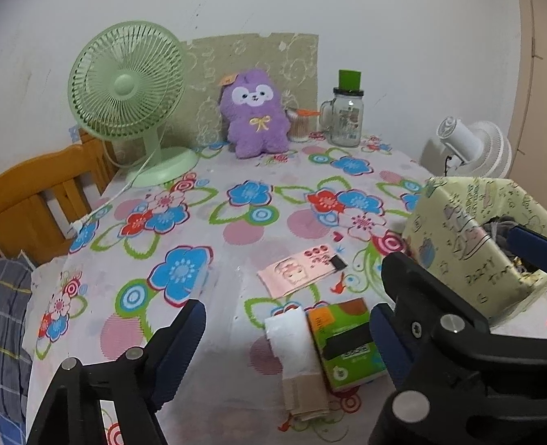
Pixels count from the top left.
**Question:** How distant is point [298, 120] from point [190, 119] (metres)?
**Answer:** 0.268 m

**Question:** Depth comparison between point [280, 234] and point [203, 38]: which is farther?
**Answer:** point [203, 38]

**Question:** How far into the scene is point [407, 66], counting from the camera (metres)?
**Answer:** 0.587 m

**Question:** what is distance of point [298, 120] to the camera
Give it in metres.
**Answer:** 0.557 m

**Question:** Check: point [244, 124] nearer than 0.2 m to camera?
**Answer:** no

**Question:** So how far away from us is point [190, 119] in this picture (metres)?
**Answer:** 0.574 m

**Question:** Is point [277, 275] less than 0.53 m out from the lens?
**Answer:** yes

